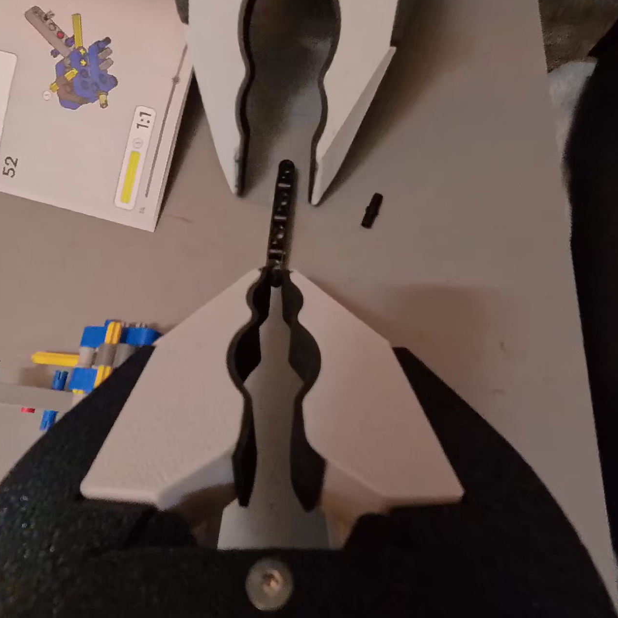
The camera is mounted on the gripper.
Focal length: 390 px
**Question:** Looking at this photo, what's the depth of the spot at pixel column 9, row 514?
**Answer:** approx. 5.6 cm

**Question:** Looking at this photo, what's the depth of the spot at pixel column 90, row 16?
**Answer:** approx. 17.4 cm

**Question:** Looking at this photo, what's the depth of the spot at pixel column 53, row 377?
**Answer:** approx. 15.9 cm

**Question:** Looking at this photo, what's the depth of the spot at pixel column 606, row 6?
**Answer:** approx. 116.8 cm

**Question:** Looking at this photo, what's the depth of the spot at pixel column 386, row 228?
**Answer:** approx. 18.5 cm

**Question:** Looking at this photo, what's the depth of the spot at pixel column 439, row 72?
**Answer:** approx. 20.4 cm

